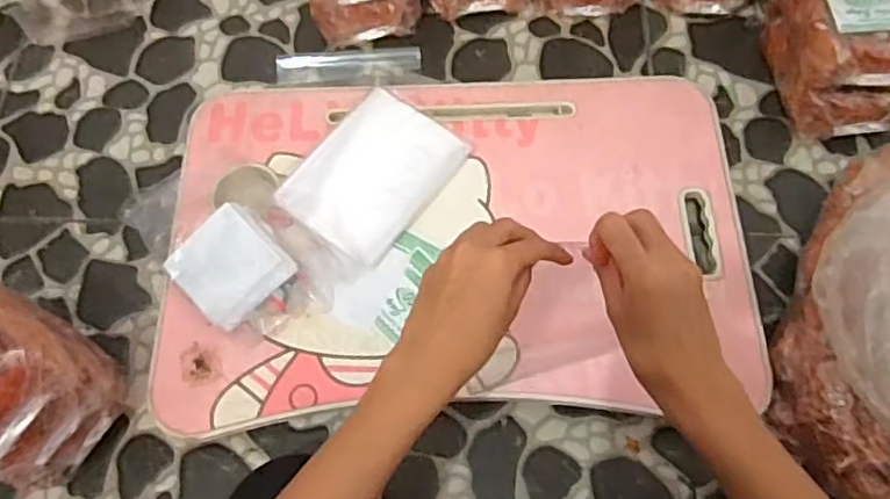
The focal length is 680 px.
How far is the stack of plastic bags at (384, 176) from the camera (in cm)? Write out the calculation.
Edges: (423, 113), (317, 235)
True size ≈ 17.3 cm
Size in pixels = sqrt((423 - 317)^2 + (235 - 113)^2) = 162 px
Distance = focal length * true size / size in pixels = 680 * 17.3 / 162 = 72.6 cm
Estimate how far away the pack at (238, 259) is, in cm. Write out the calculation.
Edges: (194, 303), (269, 233)
True size ≈ 10.4 cm
Size in pixels = sqrt((269 - 194)^2 + (303 - 233)^2) = 103 px
Distance = focal length * true size / size in pixels = 680 * 10.4 / 103 = 68.7 cm
